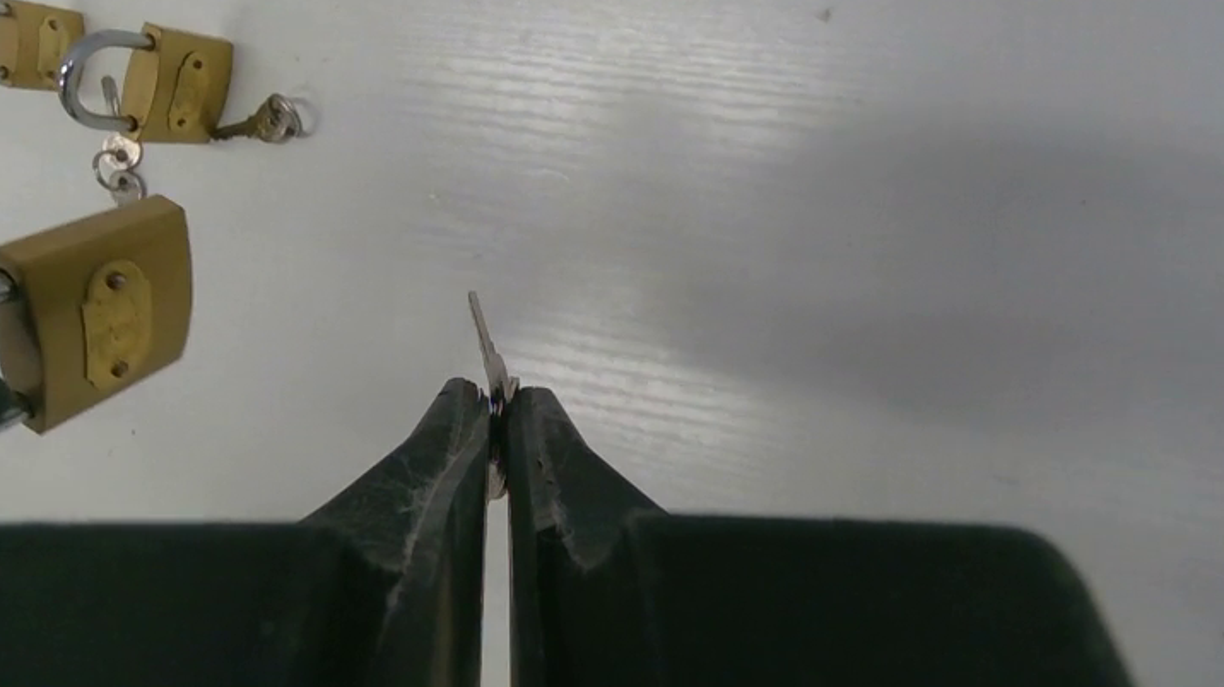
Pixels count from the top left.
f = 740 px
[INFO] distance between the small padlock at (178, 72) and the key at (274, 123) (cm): 3
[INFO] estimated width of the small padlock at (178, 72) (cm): 3
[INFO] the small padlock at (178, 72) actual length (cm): 5
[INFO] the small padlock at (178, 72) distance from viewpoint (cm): 23
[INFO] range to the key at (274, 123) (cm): 25
